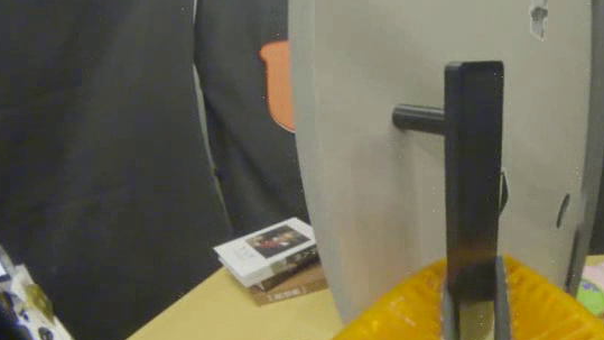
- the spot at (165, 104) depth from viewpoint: 1.20 m
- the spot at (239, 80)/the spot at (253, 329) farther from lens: the spot at (239, 80)
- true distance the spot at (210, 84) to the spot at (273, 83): 0.28 m
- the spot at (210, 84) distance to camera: 1.24 m
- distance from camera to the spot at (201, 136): 1.28 m
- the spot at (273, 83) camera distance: 1.11 m
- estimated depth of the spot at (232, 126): 1.23 m
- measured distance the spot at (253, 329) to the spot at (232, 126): 0.73 m
